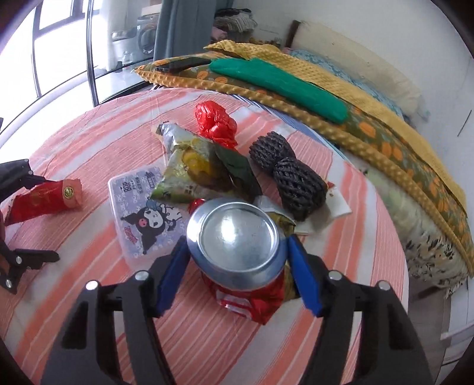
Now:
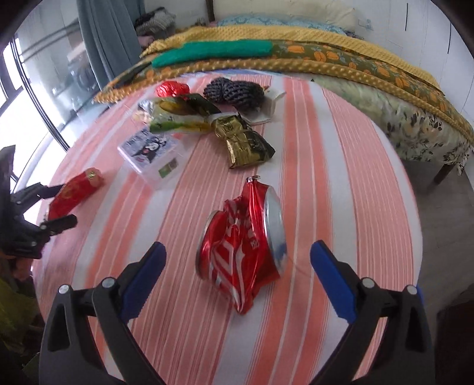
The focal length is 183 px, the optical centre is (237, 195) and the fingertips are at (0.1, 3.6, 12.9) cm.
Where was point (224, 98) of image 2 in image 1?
[274, 176]
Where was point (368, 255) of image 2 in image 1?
out of view
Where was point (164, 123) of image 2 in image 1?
[177, 194]
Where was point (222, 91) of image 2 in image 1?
[276, 165]
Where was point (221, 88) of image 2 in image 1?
[277, 159]
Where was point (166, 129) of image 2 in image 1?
[178, 201]
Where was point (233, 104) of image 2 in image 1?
[283, 195]
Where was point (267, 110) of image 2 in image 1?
[318, 222]
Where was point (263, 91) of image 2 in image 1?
[326, 195]
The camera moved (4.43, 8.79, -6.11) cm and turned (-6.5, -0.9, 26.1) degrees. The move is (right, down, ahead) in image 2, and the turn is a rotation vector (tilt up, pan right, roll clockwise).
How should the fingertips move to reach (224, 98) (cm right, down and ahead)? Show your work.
In image 1: (274, 176)
Lens distortion: too large to triangulate
Estimated depth ≈ 24.0 cm
Right of the camera ≈ -1.8 cm
Down from the camera ≈ -14.1 cm
From the fingertips = (right, down, depth) − fingertips = (-1.8, -14.1, 24.0) − (0.1, 3.6, 12.9) = (-1.9, -17.7, 11.1) cm
Between the fingers? no
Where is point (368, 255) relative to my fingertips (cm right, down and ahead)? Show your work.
In image 1: out of view, so can't triangulate
Estimated depth ≈ 13.6 cm
Right of the camera ≈ 12.7 cm
Down from the camera ≈ 5.8 cm
From the fingertips = (right, down, depth) − fingertips = (12.7, 5.8, 13.6) − (0.1, 3.6, 12.9) = (12.6, 2.2, 0.7) cm
Between the fingers? no
